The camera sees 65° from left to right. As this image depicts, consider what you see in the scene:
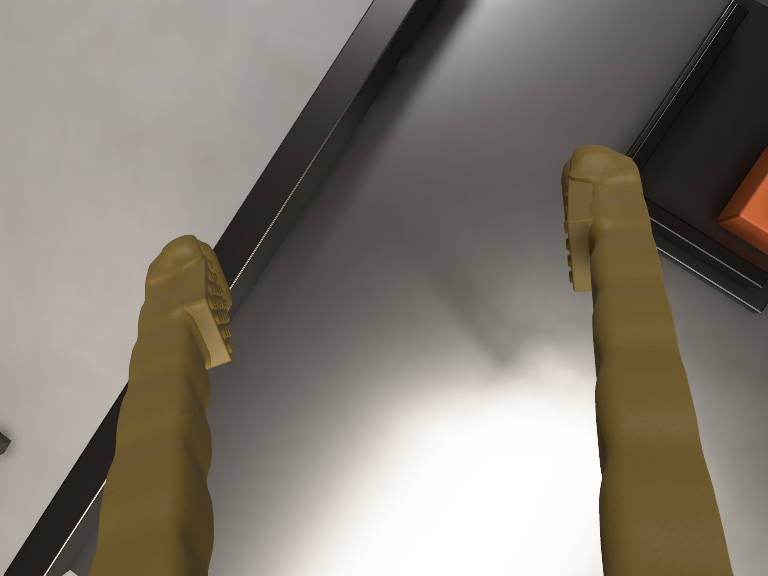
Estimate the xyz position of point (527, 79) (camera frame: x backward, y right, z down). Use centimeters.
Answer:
(-49.3, 11.7, -17.0)

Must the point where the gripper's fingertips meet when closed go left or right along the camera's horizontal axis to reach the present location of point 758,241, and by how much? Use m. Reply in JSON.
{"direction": "right", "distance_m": 0.274}

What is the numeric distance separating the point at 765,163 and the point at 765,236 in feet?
0.180

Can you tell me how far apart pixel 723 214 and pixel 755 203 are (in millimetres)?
32

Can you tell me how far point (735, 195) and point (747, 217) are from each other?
40 millimetres

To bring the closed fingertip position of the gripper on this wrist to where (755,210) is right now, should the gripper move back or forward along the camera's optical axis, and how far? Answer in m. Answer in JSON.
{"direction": "forward", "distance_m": 0.250}

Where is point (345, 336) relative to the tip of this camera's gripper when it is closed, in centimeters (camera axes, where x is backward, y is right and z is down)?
(-33.2, -3.3, 5.7)

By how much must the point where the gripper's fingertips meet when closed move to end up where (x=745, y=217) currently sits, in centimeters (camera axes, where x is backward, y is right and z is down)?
(-25.1, 25.2, -3.3)

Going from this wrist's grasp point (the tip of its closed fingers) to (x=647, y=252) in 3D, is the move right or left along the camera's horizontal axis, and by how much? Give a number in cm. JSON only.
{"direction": "right", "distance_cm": 4.8}

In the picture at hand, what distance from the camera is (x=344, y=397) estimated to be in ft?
1.654

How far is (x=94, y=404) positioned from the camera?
4.852ft

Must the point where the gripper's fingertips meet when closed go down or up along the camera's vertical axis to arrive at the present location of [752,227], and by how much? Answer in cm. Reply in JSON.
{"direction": "up", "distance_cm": 2.7}

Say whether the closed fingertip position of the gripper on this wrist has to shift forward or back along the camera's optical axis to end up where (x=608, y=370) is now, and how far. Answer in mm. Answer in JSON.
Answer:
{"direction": "back", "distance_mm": 85}

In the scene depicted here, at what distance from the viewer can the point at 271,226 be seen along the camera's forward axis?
0.463 meters

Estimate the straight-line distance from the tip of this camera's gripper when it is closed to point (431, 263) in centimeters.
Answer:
32.8

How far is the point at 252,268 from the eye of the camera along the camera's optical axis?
1.576 feet

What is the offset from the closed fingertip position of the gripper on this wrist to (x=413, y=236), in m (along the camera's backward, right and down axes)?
(-0.328, 0.023, -0.026)

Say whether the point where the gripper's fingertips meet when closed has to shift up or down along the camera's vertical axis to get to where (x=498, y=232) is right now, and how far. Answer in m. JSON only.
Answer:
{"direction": "up", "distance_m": 0.029}

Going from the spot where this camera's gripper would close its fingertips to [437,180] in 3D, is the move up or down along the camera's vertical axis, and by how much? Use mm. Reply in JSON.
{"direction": "up", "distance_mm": 72}

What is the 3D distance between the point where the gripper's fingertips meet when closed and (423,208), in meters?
0.332
